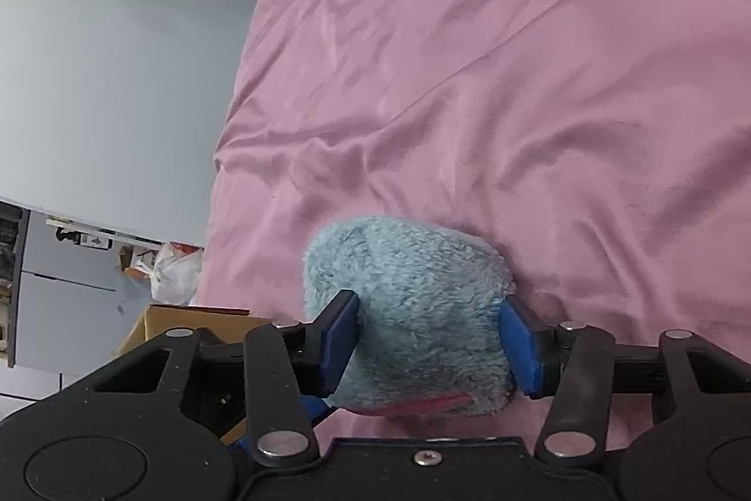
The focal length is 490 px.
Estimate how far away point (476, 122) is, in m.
0.200
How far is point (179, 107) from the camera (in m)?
1.224
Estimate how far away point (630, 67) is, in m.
0.151
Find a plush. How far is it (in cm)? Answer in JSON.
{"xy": [416, 311], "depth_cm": 13.4}
